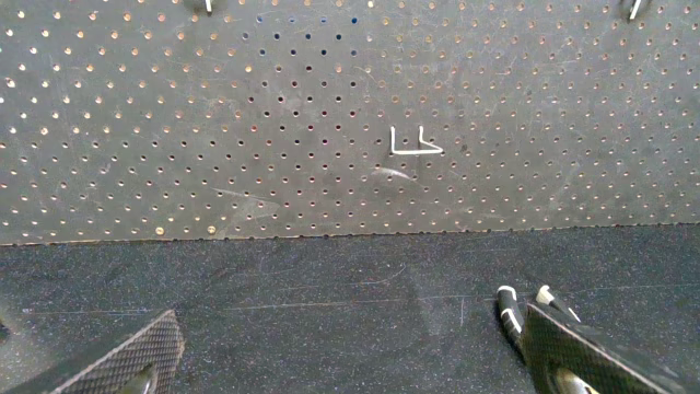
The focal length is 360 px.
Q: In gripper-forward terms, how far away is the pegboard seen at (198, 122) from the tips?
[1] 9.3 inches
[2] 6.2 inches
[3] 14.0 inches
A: [1]
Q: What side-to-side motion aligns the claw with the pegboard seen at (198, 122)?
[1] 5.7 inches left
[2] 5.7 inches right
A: [1]
